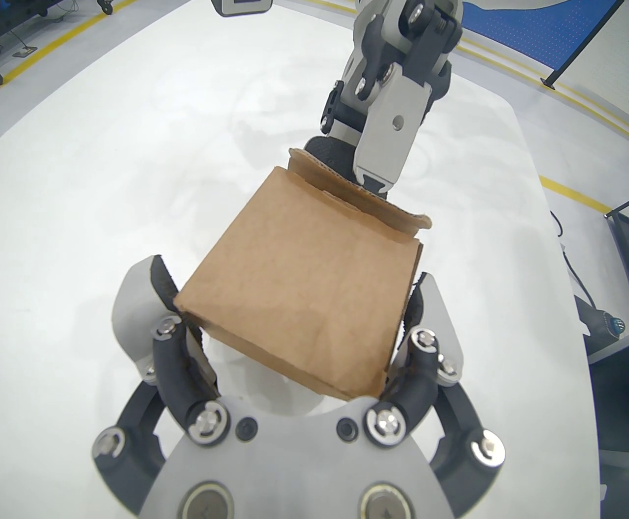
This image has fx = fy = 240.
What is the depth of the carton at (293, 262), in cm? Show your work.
Physical size ≈ 8.2 cm
Edges: (228, 228), (402, 320)
Size in pixels = √((402 - 228)² + (320 - 228)²) = 197 px
Distance from the camera = focal length · physical size / size in pixels = 240 · 8.2 / 197 = 10.0 cm
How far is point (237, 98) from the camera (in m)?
0.258
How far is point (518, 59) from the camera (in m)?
2.011
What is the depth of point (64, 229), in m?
0.163
